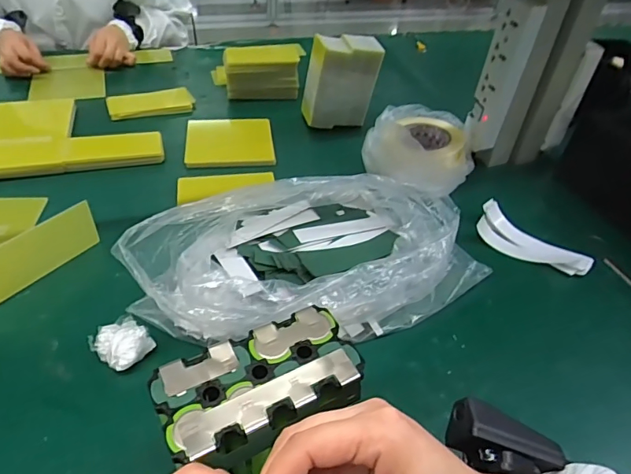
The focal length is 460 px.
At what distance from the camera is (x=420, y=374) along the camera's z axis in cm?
47.7

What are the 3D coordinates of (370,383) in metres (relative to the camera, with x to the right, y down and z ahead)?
(0.056, 0.151, 0.472)

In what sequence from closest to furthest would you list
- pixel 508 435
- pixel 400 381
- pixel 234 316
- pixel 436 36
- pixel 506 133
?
pixel 508 435 < pixel 234 316 < pixel 400 381 < pixel 506 133 < pixel 436 36

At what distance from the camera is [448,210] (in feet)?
1.84

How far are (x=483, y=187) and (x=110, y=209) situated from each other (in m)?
0.57

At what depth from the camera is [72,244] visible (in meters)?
0.55

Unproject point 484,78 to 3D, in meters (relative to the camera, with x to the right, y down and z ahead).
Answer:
(0.249, -0.234, 0.678)

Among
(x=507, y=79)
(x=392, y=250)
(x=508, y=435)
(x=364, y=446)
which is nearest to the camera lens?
(x=364, y=446)

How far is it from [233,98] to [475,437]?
76.8cm

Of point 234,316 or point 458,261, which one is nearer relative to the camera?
point 234,316

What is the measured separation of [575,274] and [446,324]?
0.20 m

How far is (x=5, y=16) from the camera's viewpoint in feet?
3.15

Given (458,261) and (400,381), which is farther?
(458,261)

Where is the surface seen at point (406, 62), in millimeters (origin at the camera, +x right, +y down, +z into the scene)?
(230, -440, 1160)

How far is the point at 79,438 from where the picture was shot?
16.24 inches

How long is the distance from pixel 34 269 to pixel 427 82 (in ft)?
3.02

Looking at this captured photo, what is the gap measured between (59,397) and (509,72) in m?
0.67

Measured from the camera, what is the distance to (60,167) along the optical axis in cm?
69.7

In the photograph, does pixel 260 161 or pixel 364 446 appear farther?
pixel 260 161

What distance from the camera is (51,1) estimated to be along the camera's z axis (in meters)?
0.96

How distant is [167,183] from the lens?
2.228 feet

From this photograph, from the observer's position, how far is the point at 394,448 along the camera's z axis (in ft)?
0.70

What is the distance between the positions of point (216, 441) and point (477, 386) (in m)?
0.30
